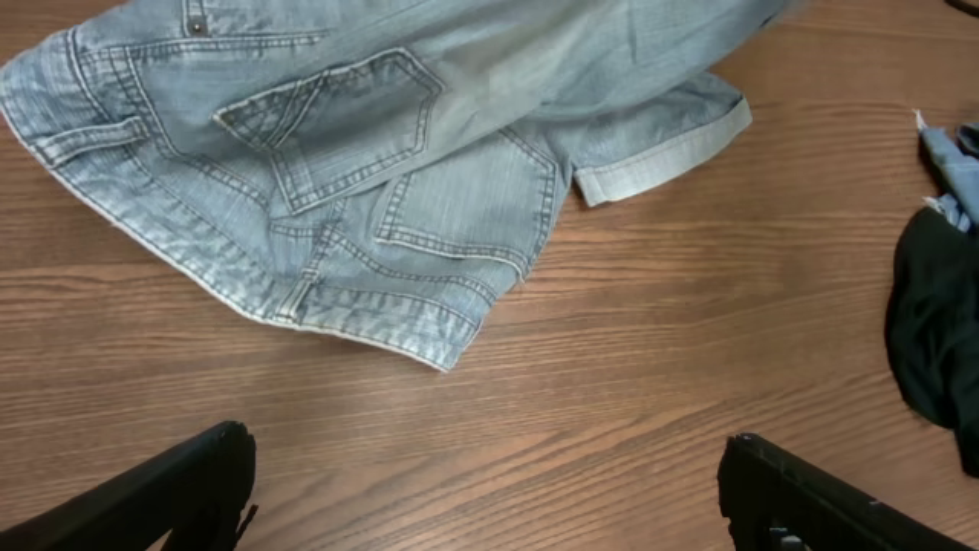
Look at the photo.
Advance the TCP 8 inches along its approach direction: would it remain short of the denim garment at (331, 147)?
Options: No | Yes
Answer:
Yes
How much lateral travel brings the tool tip in line with the denim garment at (331, 147)?
Options: right by 4 inches | left by 4 inches
Answer:
left by 4 inches
From the jaws, how far left or right is the denim hem at (620, 181)?
Options: right by 4 inches | left by 4 inches
Answer:
right by 4 inches
